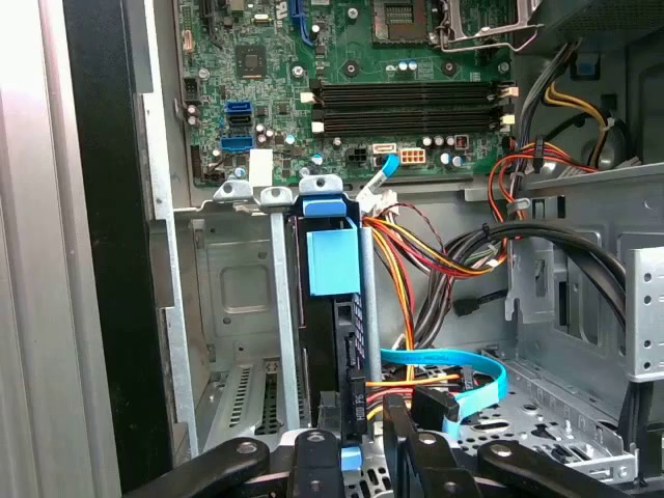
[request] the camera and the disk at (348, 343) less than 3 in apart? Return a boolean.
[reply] False
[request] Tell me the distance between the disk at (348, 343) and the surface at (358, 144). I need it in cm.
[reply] Around 17 cm
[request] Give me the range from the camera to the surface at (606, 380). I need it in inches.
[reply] Around 9 in
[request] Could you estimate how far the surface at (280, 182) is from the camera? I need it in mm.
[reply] Around 298 mm
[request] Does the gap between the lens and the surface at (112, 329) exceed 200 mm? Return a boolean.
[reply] False
